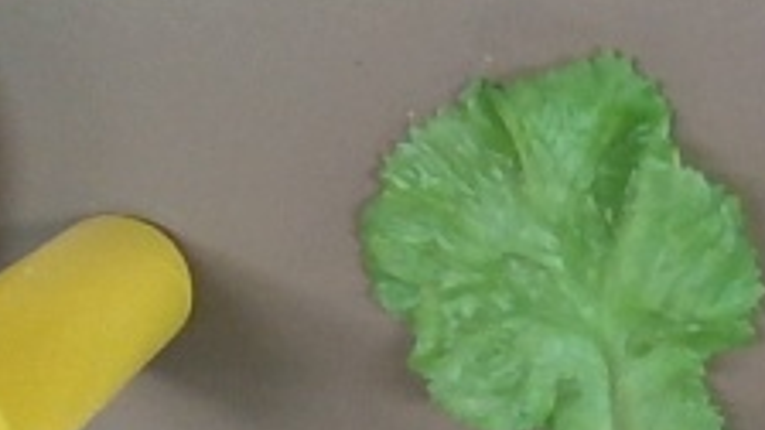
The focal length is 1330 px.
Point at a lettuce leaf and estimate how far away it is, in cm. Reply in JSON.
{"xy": [565, 271], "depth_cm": 40.5}
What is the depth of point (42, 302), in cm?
34.0
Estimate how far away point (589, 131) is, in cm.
39.4
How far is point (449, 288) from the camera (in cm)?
41.2
